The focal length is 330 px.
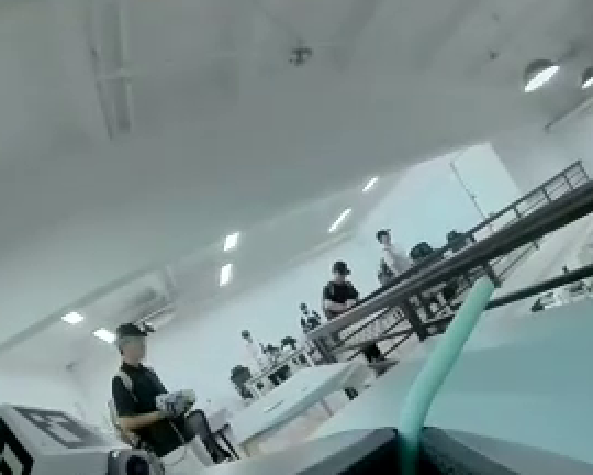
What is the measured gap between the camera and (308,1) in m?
2.908

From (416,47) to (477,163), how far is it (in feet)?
6.891

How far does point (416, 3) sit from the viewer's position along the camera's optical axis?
3207 mm

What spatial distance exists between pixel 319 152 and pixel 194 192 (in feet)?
4.615

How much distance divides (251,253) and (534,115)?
18.358 feet

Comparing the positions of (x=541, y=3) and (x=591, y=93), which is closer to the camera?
(x=541, y=3)

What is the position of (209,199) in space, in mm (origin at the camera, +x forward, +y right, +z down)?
(3283, -830, -366)

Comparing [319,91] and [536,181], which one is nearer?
[319,91]

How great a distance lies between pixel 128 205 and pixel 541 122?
635.7 cm

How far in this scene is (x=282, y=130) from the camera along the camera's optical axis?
362.7 cm

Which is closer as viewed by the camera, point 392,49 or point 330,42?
point 330,42

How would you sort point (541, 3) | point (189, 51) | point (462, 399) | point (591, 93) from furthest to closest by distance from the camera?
1. point (591, 93)
2. point (541, 3)
3. point (189, 51)
4. point (462, 399)

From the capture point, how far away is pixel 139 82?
2.859 m

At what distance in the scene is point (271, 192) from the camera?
3505 millimetres

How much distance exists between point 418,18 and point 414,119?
1.323 metres

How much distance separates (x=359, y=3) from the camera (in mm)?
3075

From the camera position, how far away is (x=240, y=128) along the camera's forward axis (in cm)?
348.8

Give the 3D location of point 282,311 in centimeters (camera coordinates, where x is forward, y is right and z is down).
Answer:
(565.9, -26.9, 123.8)

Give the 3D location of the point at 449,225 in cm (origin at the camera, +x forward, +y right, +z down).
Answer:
(497.5, 244.7, -23.2)

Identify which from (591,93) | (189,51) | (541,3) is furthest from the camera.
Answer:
(591,93)

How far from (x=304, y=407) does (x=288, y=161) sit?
8.360 feet

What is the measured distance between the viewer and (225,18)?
108.12 inches

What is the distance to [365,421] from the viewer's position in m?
0.907
